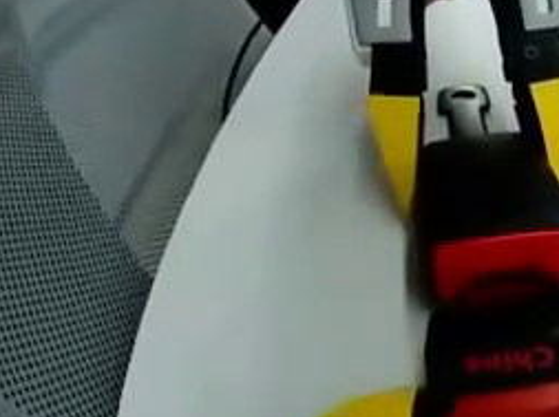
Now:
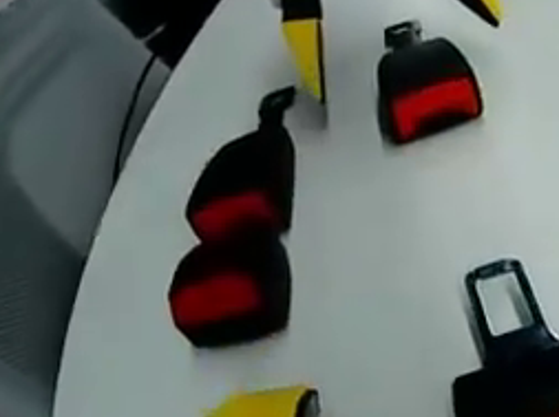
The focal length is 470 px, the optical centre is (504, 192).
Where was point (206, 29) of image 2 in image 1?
[314, 3]
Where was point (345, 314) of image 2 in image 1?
out of view
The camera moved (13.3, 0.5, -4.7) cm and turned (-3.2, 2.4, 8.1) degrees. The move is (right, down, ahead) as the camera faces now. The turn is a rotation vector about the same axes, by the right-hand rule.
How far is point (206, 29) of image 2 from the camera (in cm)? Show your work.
Match in image 1: (314, 3)
Lens distortion: too large to triangulate
Estimated depth: about 53.8 cm
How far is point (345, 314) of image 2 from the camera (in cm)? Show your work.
Match in image 1: out of view, so can't triangulate
Estimated depth: about 17.1 cm
